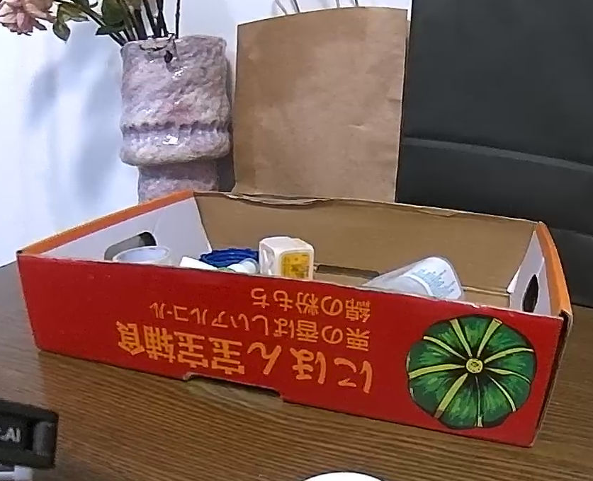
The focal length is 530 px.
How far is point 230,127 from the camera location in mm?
628

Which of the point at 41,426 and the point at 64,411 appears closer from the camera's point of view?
the point at 41,426

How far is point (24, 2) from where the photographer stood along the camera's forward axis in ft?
1.654

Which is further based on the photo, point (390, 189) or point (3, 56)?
point (3, 56)

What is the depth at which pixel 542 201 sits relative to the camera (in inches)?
16.89

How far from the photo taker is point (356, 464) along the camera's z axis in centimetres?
21.7

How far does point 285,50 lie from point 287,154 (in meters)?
0.122

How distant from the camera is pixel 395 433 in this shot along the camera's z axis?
240 mm

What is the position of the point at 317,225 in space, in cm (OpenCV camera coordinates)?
(1.9, -1.3, 48.5)

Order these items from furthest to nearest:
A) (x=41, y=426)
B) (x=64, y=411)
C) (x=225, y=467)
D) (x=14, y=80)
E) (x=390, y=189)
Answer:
1. (x=14, y=80)
2. (x=390, y=189)
3. (x=64, y=411)
4. (x=225, y=467)
5. (x=41, y=426)

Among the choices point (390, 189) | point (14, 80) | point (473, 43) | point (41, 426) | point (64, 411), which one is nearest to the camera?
point (41, 426)

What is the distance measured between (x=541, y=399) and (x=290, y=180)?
405mm

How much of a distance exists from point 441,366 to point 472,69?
311 mm

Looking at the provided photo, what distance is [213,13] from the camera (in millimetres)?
650

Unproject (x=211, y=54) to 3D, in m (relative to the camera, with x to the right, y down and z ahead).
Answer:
(-0.098, -0.219, 0.577)

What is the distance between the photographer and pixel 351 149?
21.08 inches

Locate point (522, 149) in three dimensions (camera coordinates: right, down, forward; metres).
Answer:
(0.193, -0.088, 0.430)

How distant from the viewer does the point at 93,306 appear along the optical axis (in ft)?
0.989

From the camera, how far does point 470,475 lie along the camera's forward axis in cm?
20.7

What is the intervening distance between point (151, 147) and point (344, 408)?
16.52 inches

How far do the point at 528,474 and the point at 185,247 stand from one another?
0.373m

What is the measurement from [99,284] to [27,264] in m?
0.067
